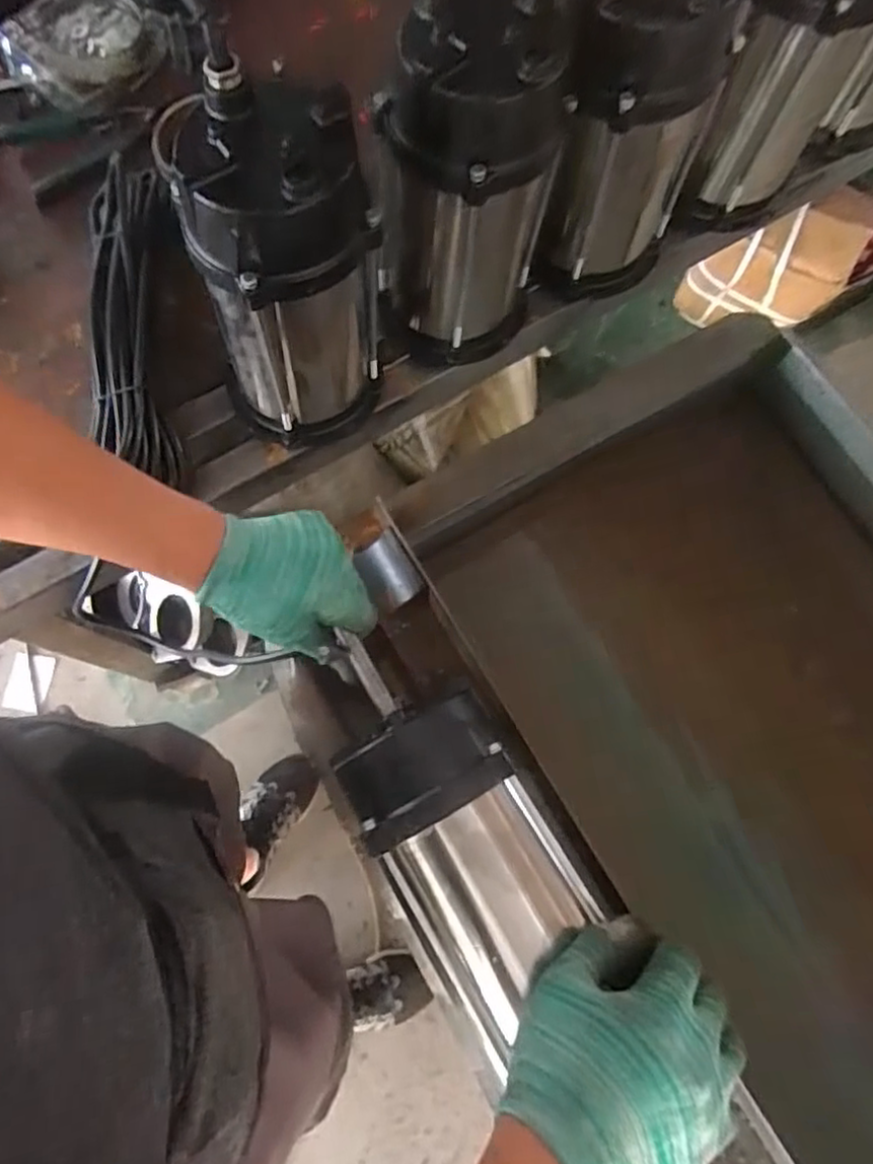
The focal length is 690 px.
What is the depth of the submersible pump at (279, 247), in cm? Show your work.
Endpoints: (225, 53), (314, 442)
Physical span ≈ 31.8 cm
Apparent span = √((314 − 225)² + (442 − 53)²) = 399 px
Depth = focal length × physical span / apparent span = 690 × 31.8 / 399 = 55.0 cm
